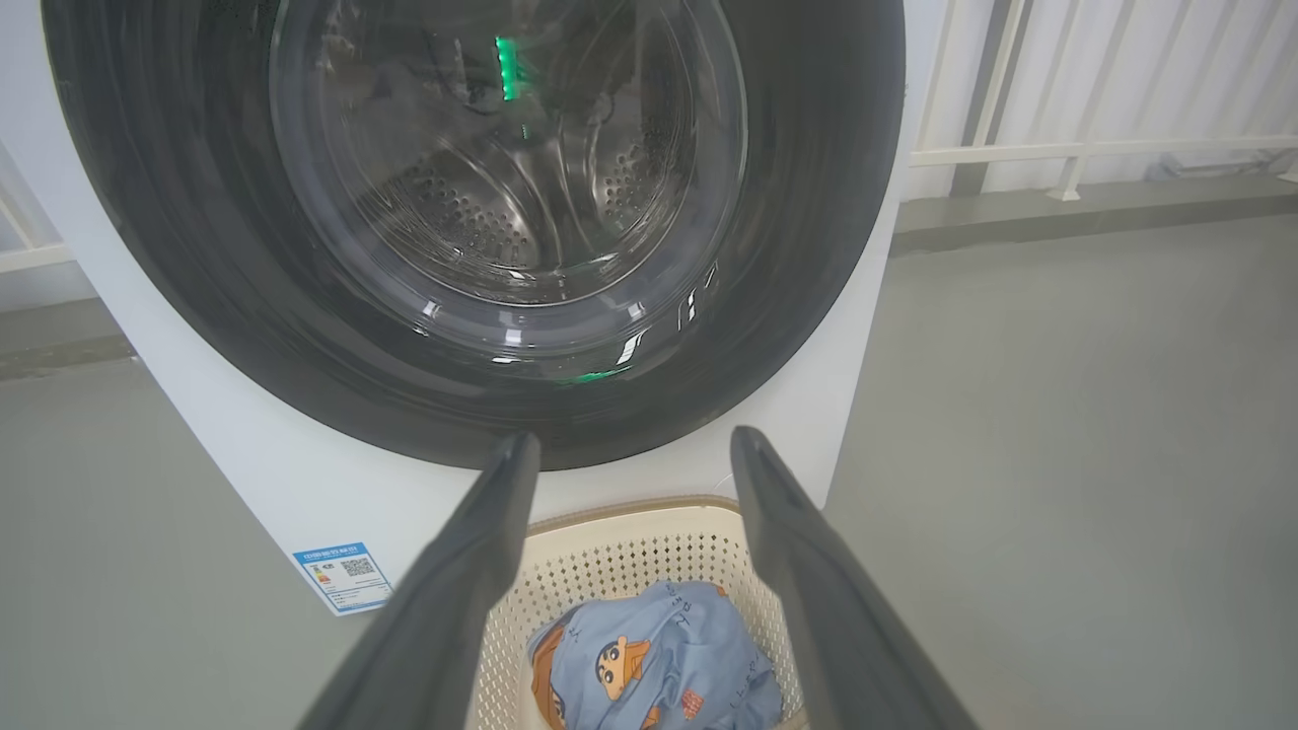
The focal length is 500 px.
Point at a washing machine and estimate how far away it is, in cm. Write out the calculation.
Position in the image: (452, 224)
Opposite edges: (107, 307), (873, 307)
Apparent span = 873 - 107 = 766 px
Physical span: about 56.7 cm
Depth = focal length * physical span / apparent span = 500 * 56.7 / 766 = 37.0 cm
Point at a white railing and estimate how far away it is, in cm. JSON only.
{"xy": [1147, 79], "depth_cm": 117.2}
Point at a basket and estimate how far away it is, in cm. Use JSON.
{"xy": [601, 554], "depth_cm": 49.7}
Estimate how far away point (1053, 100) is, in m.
1.219
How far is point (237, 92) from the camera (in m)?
0.262
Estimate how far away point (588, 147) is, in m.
0.361
